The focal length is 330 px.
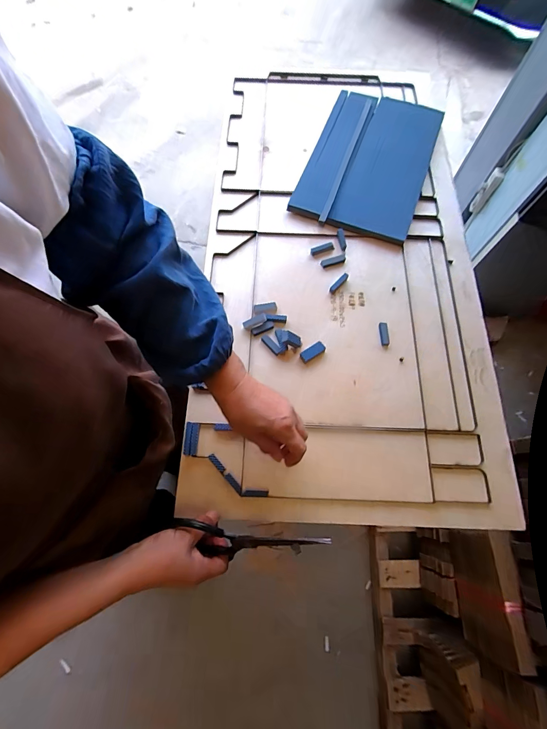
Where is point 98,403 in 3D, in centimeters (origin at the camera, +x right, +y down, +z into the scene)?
(-13.4, 3.0, 25.3)

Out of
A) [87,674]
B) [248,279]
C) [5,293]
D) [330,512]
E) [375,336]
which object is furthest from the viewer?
[87,674]

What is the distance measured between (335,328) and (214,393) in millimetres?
251

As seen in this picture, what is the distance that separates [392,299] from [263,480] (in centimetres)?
36.3

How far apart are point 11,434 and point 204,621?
3.930 feet

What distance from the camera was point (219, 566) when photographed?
1.356 feet

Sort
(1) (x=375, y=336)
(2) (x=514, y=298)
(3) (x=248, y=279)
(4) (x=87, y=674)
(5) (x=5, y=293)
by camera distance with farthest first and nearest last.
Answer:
(2) (x=514, y=298)
(4) (x=87, y=674)
(3) (x=248, y=279)
(1) (x=375, y=336)
(5) (x=5, y=293)

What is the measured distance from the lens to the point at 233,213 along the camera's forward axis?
629 mm

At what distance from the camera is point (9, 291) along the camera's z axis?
176 millimetres

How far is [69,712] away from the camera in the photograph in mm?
1022

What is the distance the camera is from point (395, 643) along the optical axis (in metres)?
0.954

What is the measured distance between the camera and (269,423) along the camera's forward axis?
0.383 m

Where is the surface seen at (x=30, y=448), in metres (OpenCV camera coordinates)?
(-0.138, 0.048, 0.188)

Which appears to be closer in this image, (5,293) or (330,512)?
(5,293)

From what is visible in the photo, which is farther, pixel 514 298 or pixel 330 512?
pixel 514 298

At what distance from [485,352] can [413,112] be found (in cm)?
56.9

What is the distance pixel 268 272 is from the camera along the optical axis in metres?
0.586

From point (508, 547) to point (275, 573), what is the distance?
0.722 m

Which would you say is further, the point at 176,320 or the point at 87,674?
the point at 87,674

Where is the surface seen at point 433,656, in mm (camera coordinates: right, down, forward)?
(435, 792, 899)

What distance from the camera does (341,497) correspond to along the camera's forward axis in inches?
17.88

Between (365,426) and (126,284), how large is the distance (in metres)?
0.363

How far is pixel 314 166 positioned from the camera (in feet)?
2.219
